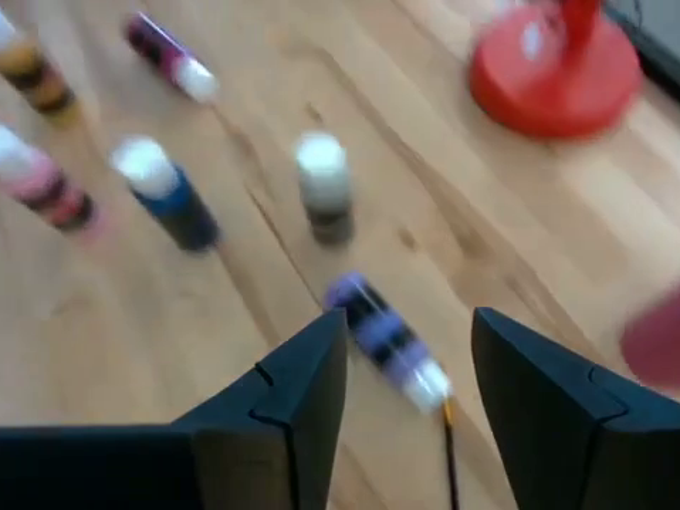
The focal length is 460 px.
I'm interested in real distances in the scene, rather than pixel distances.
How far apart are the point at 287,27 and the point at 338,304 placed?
0.973 feet

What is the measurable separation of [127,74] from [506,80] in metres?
0.34

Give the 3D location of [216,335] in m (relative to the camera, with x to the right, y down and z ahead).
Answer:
(-0.085, 0.056, 0.329)

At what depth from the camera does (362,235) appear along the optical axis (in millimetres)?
352

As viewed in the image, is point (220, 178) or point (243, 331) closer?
point (243, 331)

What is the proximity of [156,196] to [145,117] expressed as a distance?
0.557ft

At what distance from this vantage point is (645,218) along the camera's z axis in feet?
1.11

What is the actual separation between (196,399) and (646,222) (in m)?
0.35

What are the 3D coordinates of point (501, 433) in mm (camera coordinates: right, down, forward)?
(32, 35, 87)

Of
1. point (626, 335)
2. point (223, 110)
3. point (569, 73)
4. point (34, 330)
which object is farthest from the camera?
point (223, 110)

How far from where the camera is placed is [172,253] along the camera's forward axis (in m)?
0.36

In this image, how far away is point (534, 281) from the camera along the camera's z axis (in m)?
0.33

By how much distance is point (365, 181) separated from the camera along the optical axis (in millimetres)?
372

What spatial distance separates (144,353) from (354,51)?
315mm

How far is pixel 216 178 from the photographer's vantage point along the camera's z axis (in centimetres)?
38.4

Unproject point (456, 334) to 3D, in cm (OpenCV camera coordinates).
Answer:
(8.1, 5.5, 31.5)

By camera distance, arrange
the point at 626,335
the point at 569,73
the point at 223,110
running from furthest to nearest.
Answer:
the point at 223,110 → the point at 569,73 → the point at 626,335

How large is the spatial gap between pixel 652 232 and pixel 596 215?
0.140ft

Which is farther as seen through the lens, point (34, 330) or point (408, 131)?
point (408, 131)

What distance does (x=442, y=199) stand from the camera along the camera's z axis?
360 millimetres

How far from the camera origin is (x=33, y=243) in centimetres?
37.1

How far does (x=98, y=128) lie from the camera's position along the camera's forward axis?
16.33 inches

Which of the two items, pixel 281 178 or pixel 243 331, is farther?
pixel 281 178
